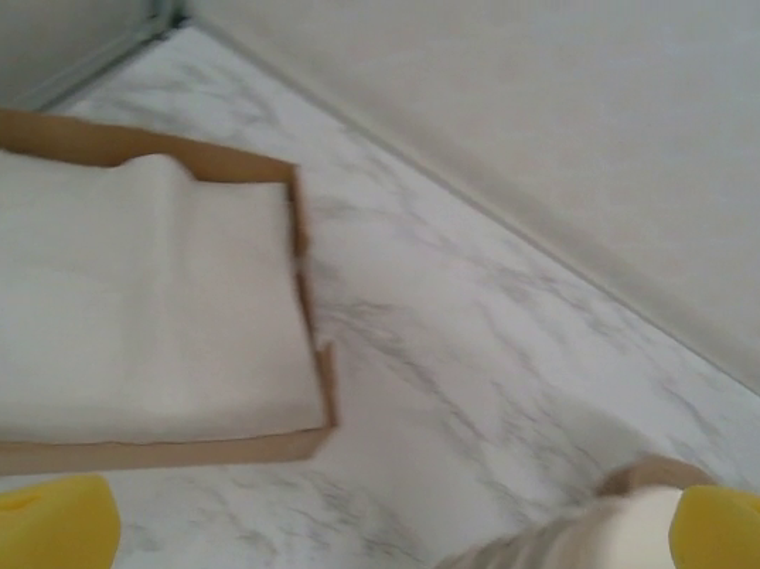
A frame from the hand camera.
How far is the white napkin at (119, 303) from the end effector fingertips? Answer in a sentence. From the end effector fingertips to the white napkin at (119, 303) it is 11.2 inches.
